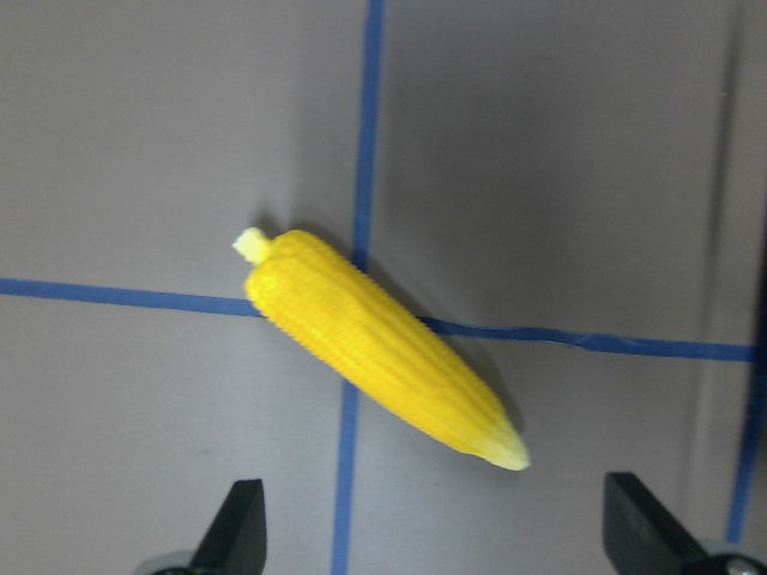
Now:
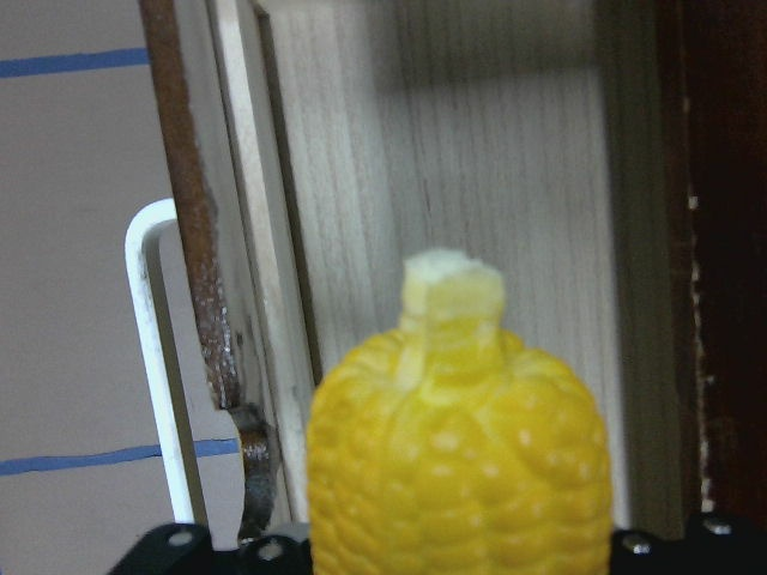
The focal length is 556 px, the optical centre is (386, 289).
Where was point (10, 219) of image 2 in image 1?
[465, 51]
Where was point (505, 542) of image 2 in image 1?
moved
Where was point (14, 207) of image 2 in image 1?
[474, 39]
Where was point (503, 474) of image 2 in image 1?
moved
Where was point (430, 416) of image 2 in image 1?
moved
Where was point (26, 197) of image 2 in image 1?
[490, 30]
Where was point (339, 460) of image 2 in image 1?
moved
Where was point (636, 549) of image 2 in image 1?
on the gripper
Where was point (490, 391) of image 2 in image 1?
moved
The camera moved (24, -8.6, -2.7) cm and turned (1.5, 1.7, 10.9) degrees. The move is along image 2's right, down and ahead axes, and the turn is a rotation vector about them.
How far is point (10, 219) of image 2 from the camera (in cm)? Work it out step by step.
In image 1: (465, 51)
Lens distortion: small
Corrected for the turn = (465, 51) rotated by (-1.5, -1.7, -10.9) degrees = (403, 60)
Parallax in x = 403 − 10 = 393 px
Pixels from centre = 403 − 386 = 17 px
Depth = (focal length × move right − pixels from centre × move ahead) ÷ parallax = (556 × 24 − 17 × (-2.7)) ÷ 393 = (13344 − (-45.9)) ÷ 393 = 13389.9 ÷ 393 = 34.1 cm
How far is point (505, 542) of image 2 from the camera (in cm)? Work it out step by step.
In image 1: it moved, so can't triangulate
Depth ≈ 9.1 cm
